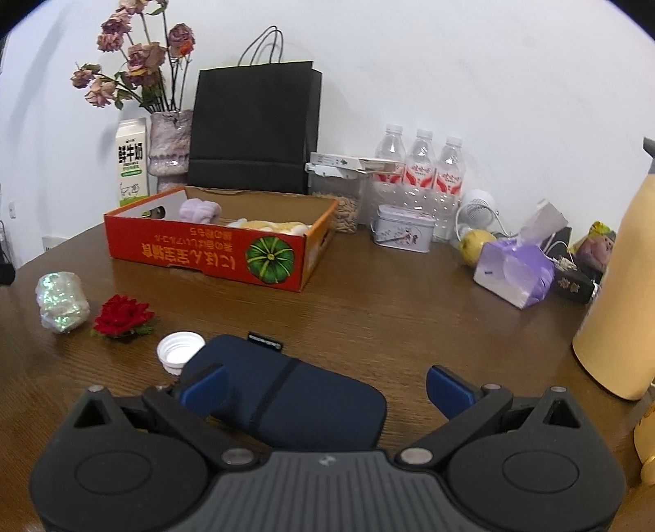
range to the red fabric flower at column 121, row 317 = 9in
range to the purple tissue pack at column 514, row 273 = 15in
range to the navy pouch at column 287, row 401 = 7in
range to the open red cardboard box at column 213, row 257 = 14in
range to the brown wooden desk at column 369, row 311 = 13in
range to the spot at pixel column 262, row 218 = 22in
